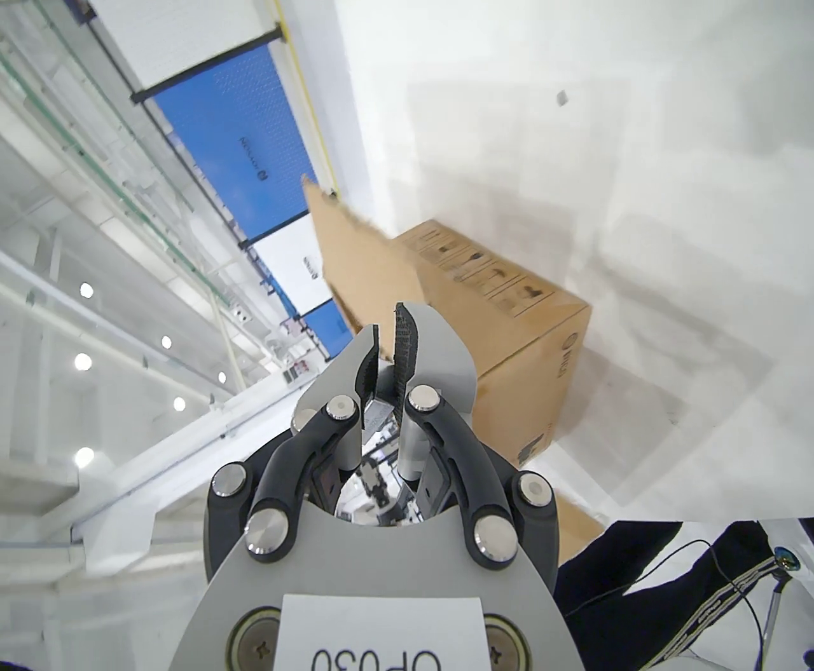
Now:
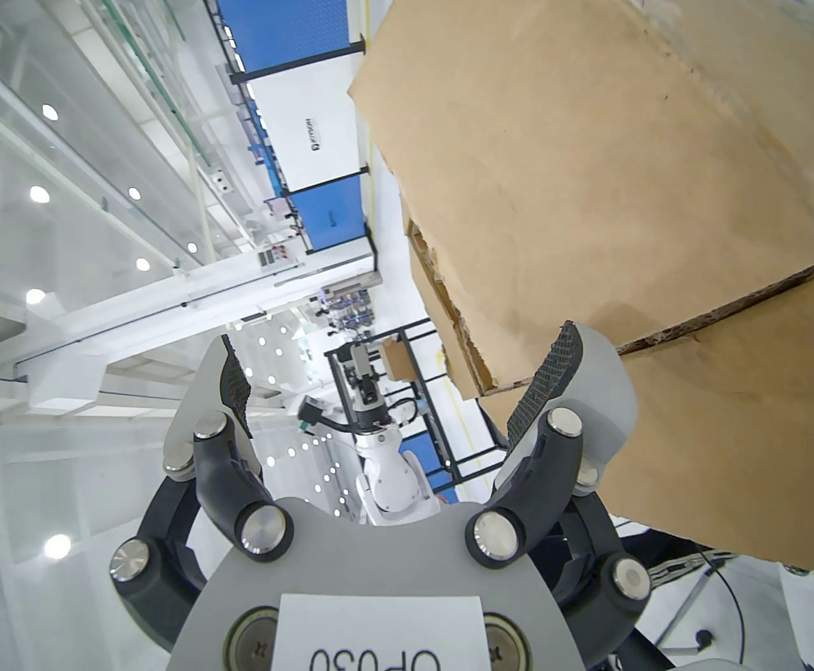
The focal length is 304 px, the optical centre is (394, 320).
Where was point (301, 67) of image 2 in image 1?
[292, 219]
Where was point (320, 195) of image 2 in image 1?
[328, 310]
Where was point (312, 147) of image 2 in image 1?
[312, 276]
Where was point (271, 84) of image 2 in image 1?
[271, 238]
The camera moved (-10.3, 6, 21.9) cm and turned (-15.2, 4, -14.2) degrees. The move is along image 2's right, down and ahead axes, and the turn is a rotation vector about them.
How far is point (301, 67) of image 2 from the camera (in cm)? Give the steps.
Match in image 1: (292, 219)
Lens distortion: too large to triangulate
Depth by eye ≈ 251.2 cm
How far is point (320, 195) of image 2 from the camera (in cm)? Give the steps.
Match in image 1: (328, 310)
Lens distortion: small
With the camera's turn undone = (328, 310) rotated by (15.2, -4, 14.2) degrees = (317, 206)
Disparity in y = 206 - 195 = 11 px
Pixels from centre = 206 - 320 = -114 px
Depth = (focal length · move down - pixels from centre · move ahead) / disparity = (304 · 6 - (-114) · 21.9) / 11 = (1824 - (-2496.6)) / 11 = 4320.6 / 11 = 392.8 cm
